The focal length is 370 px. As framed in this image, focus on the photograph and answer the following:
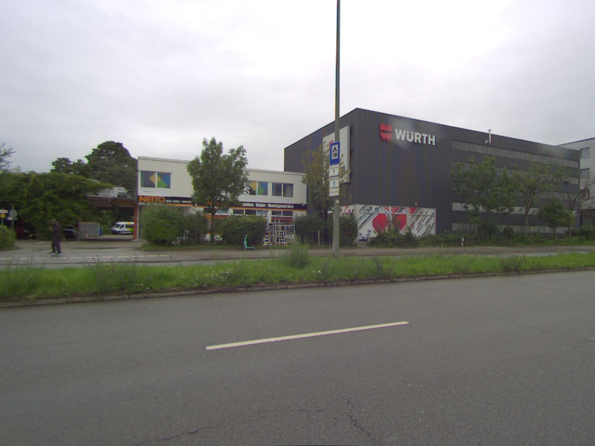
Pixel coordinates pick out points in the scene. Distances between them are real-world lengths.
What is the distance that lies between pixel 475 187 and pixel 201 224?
28.5m

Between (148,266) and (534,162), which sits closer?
(148,266)

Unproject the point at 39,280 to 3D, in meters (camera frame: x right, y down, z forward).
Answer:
(-4.53, 0.98, 6.74)

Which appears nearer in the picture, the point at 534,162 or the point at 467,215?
the point at 467,215

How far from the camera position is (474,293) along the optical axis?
7.41m

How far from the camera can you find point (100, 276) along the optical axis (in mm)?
7041

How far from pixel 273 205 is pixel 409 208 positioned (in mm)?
15494

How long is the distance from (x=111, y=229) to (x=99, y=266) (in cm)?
7661

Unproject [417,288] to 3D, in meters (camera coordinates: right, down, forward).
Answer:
(2.68, 1.41, 8.00)

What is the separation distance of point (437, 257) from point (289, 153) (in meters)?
40.3

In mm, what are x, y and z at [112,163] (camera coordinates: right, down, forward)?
(-40060, -12428, 82528)

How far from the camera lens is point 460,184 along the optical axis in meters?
37.2

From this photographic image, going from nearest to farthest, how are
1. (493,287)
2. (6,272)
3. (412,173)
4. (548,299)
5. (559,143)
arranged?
(6,272) → (548,299) → (493,287) → (412,173) → (559,143)

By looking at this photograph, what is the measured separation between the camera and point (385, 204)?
35748 mm

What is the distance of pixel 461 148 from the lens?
4001 centimetres

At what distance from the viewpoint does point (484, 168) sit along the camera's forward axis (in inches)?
1329

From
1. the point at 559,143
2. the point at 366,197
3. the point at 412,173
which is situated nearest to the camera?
the point at 366,197

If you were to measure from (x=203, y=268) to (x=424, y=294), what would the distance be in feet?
15.5

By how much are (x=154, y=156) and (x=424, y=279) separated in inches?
1306

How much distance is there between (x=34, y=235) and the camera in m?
38.2

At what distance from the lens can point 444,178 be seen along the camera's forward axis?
128 ft

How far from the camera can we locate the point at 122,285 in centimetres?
706

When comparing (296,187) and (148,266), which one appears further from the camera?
(296,187)
